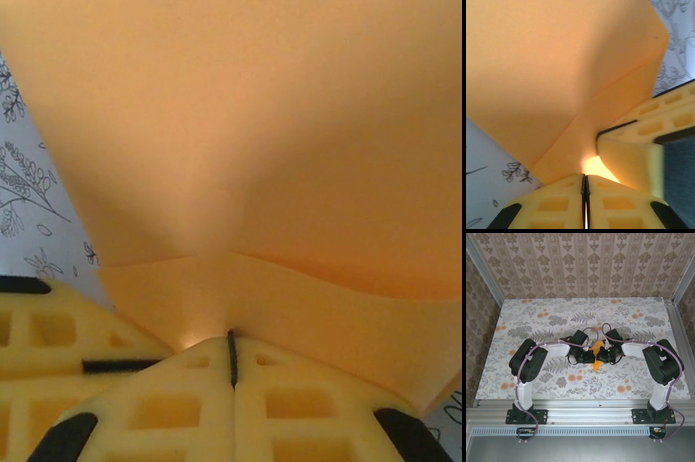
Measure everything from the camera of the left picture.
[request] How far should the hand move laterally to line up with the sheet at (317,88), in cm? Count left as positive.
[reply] -1.1
